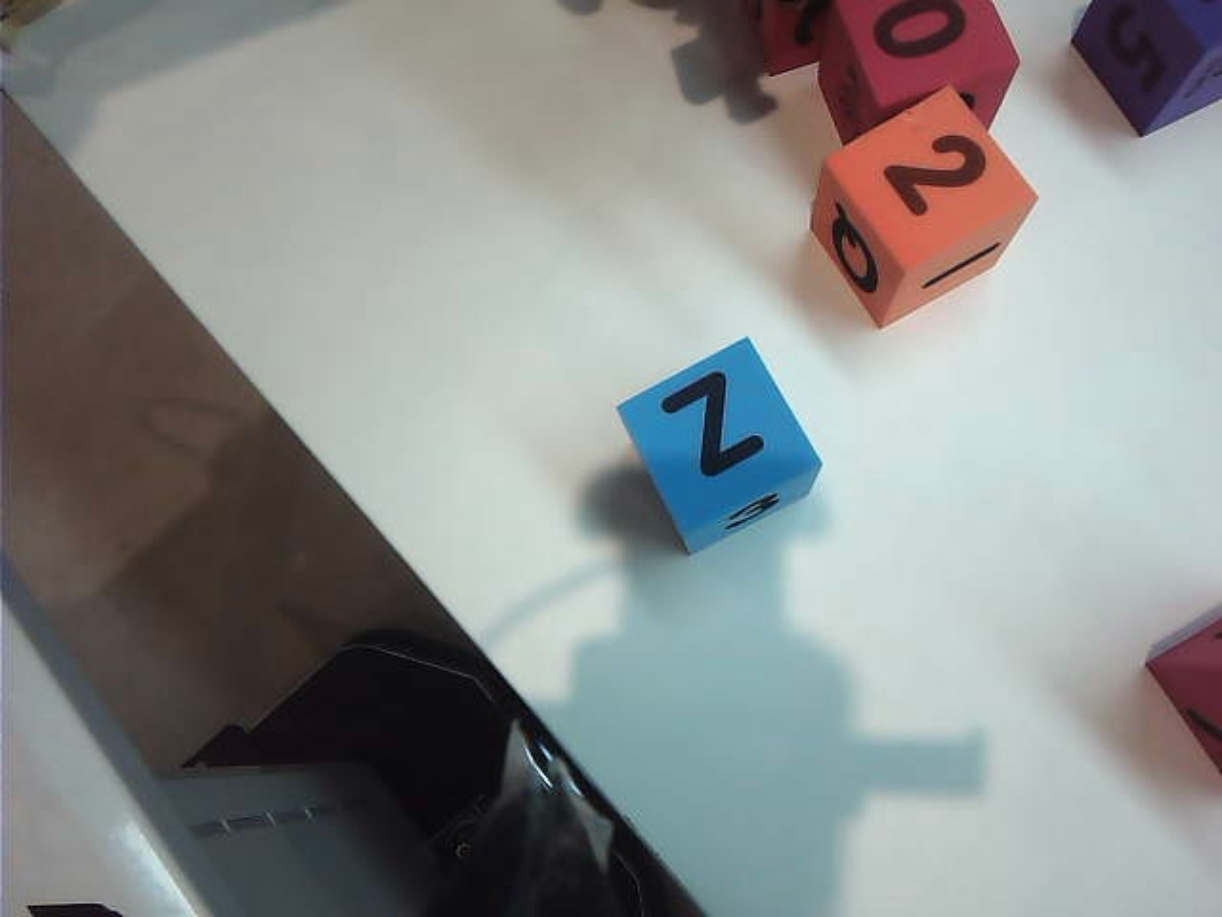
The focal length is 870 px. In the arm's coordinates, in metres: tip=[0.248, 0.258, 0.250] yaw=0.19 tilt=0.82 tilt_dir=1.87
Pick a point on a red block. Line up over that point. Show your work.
Red block: at (892, 52)
Going straight down, the gripper lands at: (670, 726)
Error right in the image ≈ 0.079 m
Error up in the image ≈ 0.228 m
Image right, in the arm's axes = (cos(yaw), sin(yaw)) = (cos(0.19), sin(0.19)) = (0.982, 0.189)
Image up, in the arm's axes = (-sin(yaw), cos(yaw)) = (-0.189, 0.982)
Move = error right × image right + error up × image up = 0.079 × (0.982, 0.189) + 0.228 × (-0.189, 0.982) = (0.034, 0.239) m
Goal = tip + move = (0.248, 0.258) + (0.034, 0.239) = (0.282, 0.497) m
Distance to move = √(0.034² + 0.239²) = 0.241 m
Already lined up (within 0.02 m)? 0.241 ≥ 0.02, so no
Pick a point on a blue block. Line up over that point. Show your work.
Blue block: at (728, 453)
Going straight down, the gripper lands at: (670, 726)
Error right in the image ≈ 0.021 m
Error up in the image ≈ 0.087 m
Image right, in the arm's axes = (cos(yaw), sin(yaw)) = (cos(0.19), sin(0.19)) = (0.982, 0.189)
Image up, in the arm's axes = (-sin(yaw), cos(yaw)) = (-0.189, 0.982)
Move = error right × image right + error up × image up = 0.021 × (0.982, 0.189) + 0.087 × (-0.189, 0.982) = (0.004, 0.089) m
Goal = tip + move = (0.248, 0.258) + (0.004, 0.089) = (0.252, 0.347) m
Distance to move = √(0.004² + 0.089²) = 0.089 m
Already lined up (within 0.02 m)? 0.089 ≥ 0.02, so no
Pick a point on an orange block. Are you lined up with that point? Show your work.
Orange block: at (923, 201)
Going straight down, the gripper lands at: (670, 726)
Error right in the image ≈ 0.086 m
Error up in the image ≈ 0.171 m
Image right, in the arm's axes = (cos(yaw), sin(yaw)) = (cos(0.19), sin(0.19)) = (0.982, 0.189)
Image up, in the arm's axes = (-sin(yaw), cos(yaw)) = (-0.189, 0.982)
Move = error right × image right + error up × image up = 0.086 × (0.982, 0.189) + 0.171 × (-0.189, 0.982) = (0.052, 0.184) m
Goal = tip + move = (0.248, 0.258) + (0.052, 0.184) = (0.300, 0.442) m
Distance to move = √(0.052² + 0.184²) = 0.191 m
Lined up (within 0.02 m)? 0.191 ≥ 0.02, so no
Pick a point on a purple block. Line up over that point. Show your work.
Purple block: at (1152, 48)
Going straight down, the gripper lands at: (670, 726)
Error right in the image ≈ 0.173 m
Error up in the image ≈ 0.239 m
Image right, in the arm's axes = (cos(yaw), sin(yaw)) = (cos(0.19), sin(0.19)) = (0.982, 0.189)
Image up, in the arm's axes = (-sin(yaw), cos(yaw)) = (-0.189, 0.982)
Move = error right × image right + error up × image up = 0.173 × (0.982, 0.189) + 0.239 × (-0.189, 0.982) = (0.125, 0.267) m
Goal = tip + move = (0.248, 0.258) + (0.125, 0.267) = (0.373, 0.525) m
Distance to move = √(0.125² + 0.267²) = 0.295 m
Already lined up (within 0.02 m)? 0.295 ≥ 0.02, so no
